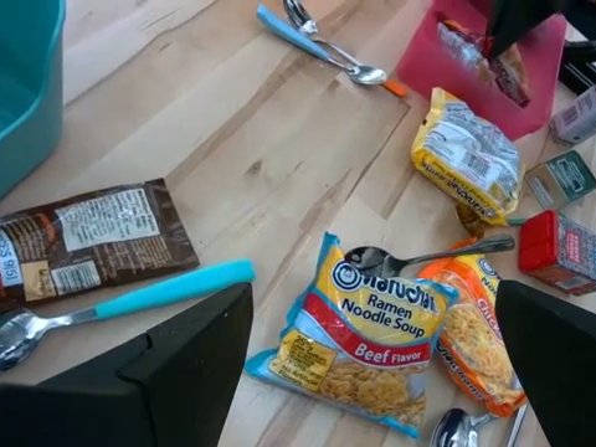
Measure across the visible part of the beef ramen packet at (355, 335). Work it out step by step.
Real size ≈ 9.8 cm
Edges: (330, 403), (378, 277)
Size in the image = sqrt((378 - 330)^2 + (403 - 277)^2) = 135 px
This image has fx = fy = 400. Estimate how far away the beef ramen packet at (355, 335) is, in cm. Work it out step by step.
Depth = focal length * real size / size in the image = 400 * 9.8 / 135 = 29.0 cm
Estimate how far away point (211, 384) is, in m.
0.081
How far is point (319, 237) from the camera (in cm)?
35.7
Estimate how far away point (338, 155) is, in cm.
40.1
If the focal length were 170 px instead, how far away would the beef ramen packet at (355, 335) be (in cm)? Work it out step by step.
Depth = focal length * real size / size in the image = 170 * 9.8 / 135 = 12.3 cm
